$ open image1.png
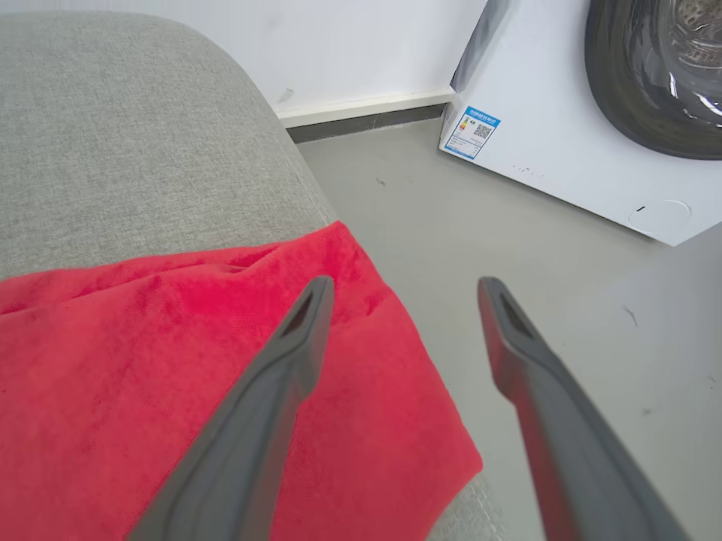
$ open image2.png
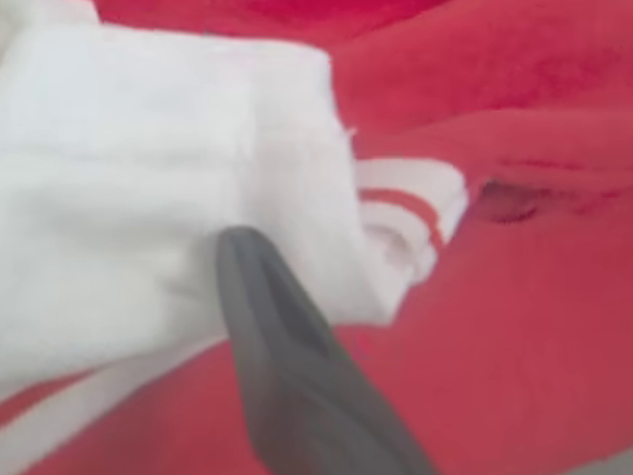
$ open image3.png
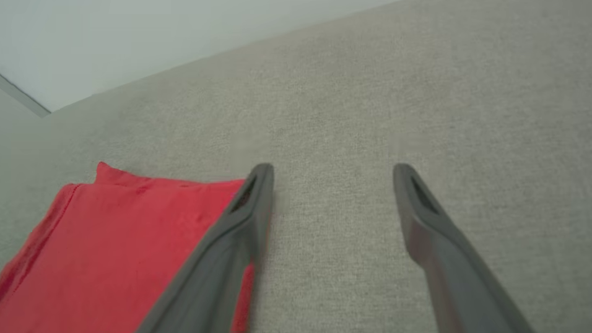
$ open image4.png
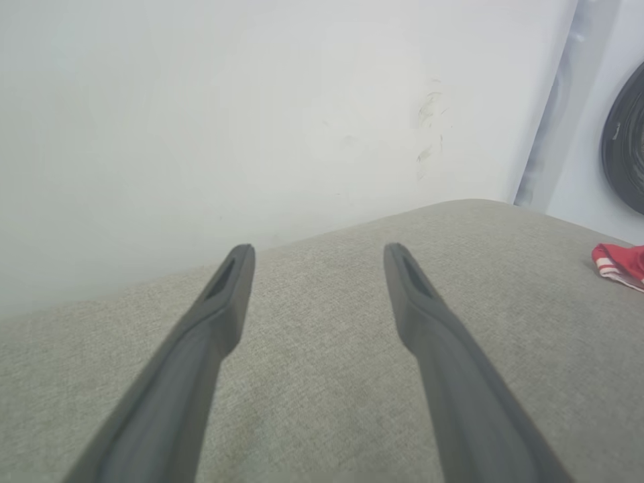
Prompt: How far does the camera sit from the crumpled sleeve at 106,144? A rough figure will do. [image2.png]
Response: ~106 millimetres

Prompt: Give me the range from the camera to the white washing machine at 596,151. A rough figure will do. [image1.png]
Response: ~679 millimetres

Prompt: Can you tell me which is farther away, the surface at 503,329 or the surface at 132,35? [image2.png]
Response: the surface at 503,329

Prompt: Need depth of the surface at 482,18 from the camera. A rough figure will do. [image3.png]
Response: ~284 millimetres

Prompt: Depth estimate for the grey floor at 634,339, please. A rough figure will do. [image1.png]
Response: ~691 millimetres

